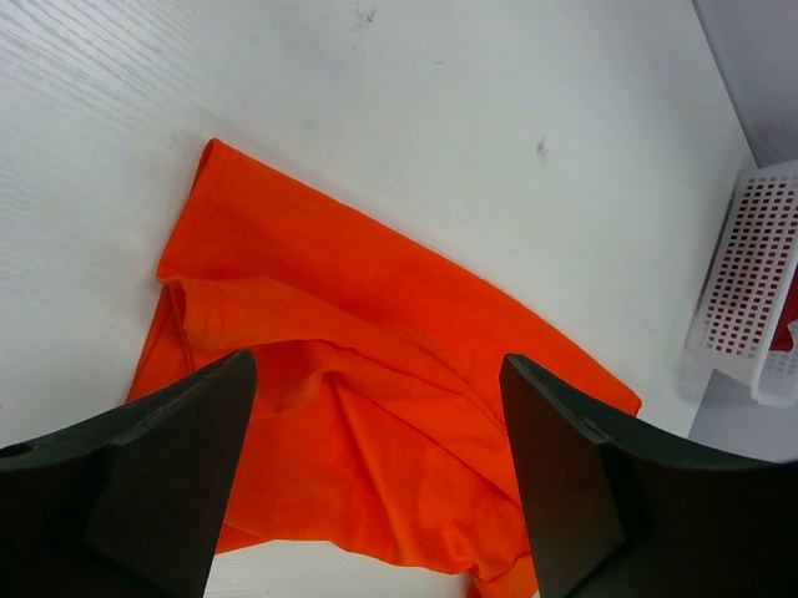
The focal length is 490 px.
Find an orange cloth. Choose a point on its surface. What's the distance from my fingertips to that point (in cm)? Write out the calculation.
Where the fingertips would meet: pixel (376, 362), depth ≈ 14.9 cm
Orange cloth: pixel (375, 454), depth ≈ 35.8 cm
Ahead = object depth − fingertip depth = 35.8 − 14.9 = 20.9 cm
Right of the fingertips ≈ -0.8 cm
Down from the fingertips ≈ 9.1 cm
Total distance = √(ahead² + right² + down²) = √(20.9² + (-0.8)² + 9.1²) = 22.8 cm
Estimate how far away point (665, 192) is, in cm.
57.0
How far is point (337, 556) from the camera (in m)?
0.371
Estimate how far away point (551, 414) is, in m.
0.099
